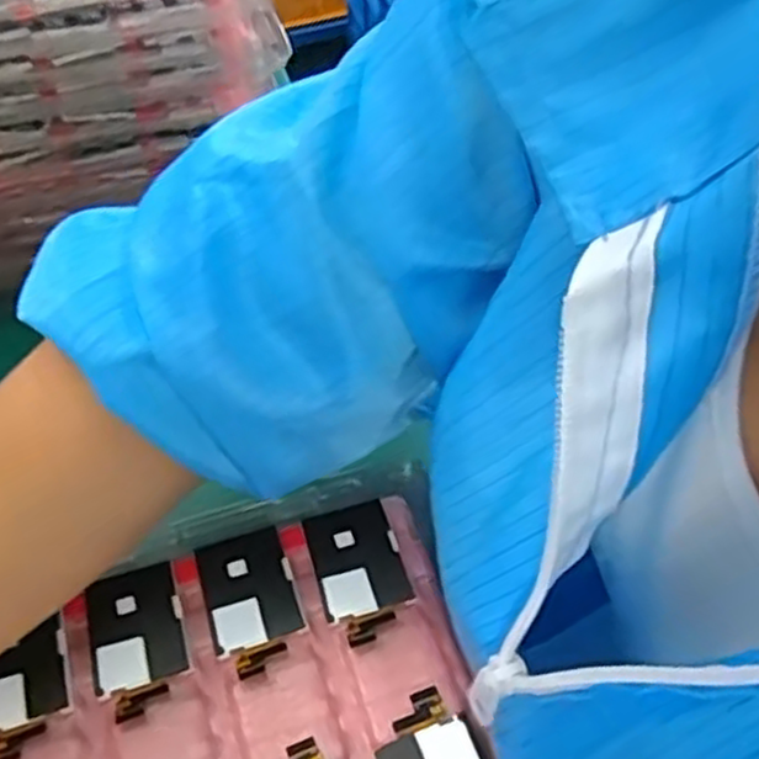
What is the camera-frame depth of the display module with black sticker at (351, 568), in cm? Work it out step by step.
Opposite edges: (340, 509), (371, 615)
True span across the line of sight ≈ 4.3 cm
Span in pixels = √((371 - 340)² + (615 - 509)²) = 110 px
Focal length ≈ 870 px
Depth = focal length × true span / span in pixels = 870 × 4.3 / 110 = 34.0 cm
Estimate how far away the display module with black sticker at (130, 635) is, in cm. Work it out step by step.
Opposite edges: (122, 574), (143, 687)
True span across the line of sight ≈ 4.3 cm
Span in pixels = √((143 - 122)² + (687 - 574)²) = 115 px
Depth = focal length × true span / span in pixels = 870 × 4.3 / 115 = 32.5 cm
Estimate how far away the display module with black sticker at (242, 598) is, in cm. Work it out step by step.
Opposite edges: (228, 539), (259, 646)
True span across the line of sight ≈ 4.3 cm
Span in pixels = √((259 - 228)² + (646 - 539)²) = 111 px
Depth = focal length × true span / span in pixels = 870 × 4.3 / 111 = 33.7 cm
